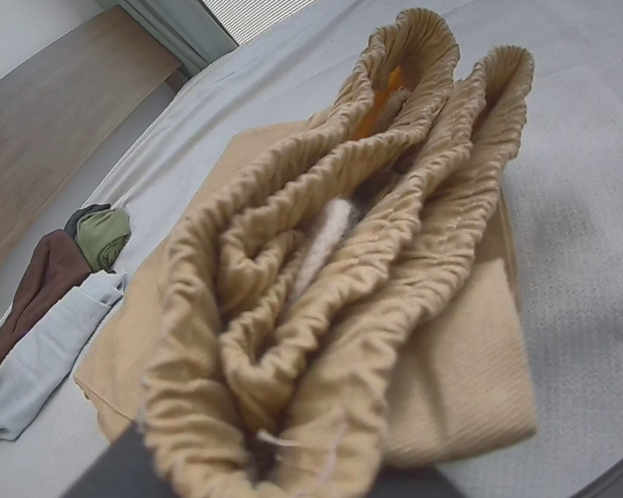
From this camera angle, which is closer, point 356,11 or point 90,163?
point 356,11

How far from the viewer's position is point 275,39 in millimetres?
666

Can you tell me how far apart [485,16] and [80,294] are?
50.9 cm

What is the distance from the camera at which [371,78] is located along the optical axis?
0.114 m

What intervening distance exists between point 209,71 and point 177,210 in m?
0.842

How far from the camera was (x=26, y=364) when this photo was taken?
0.881 ft

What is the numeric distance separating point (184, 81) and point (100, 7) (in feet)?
1.653

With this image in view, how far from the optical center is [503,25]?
18.9 centimetres

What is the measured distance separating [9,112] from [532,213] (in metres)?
1.134

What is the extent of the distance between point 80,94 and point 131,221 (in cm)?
73.3

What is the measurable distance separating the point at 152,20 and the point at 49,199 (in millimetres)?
788

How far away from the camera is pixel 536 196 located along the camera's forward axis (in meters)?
0.123

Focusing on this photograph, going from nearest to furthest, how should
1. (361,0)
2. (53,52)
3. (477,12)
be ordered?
1. (477,12)
2. (361,0)
3. (53,52)

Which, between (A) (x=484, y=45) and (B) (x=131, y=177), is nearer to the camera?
(A) (x=484, y=45)

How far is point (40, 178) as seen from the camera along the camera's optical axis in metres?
0.664

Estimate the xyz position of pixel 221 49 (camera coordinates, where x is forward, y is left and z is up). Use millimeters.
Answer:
(987, 337, 764)

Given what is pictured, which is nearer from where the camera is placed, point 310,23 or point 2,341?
point 2,341

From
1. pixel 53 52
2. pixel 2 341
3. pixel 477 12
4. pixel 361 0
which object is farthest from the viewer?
pixel 53 52

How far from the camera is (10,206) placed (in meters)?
0.598

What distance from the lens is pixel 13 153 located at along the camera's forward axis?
595 mm

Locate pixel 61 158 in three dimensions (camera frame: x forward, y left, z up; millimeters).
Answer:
(713, 757, 241)

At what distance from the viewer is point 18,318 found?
34.0 cm

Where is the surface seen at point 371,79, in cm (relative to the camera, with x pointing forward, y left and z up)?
(11.4, -2.7, 6.8)
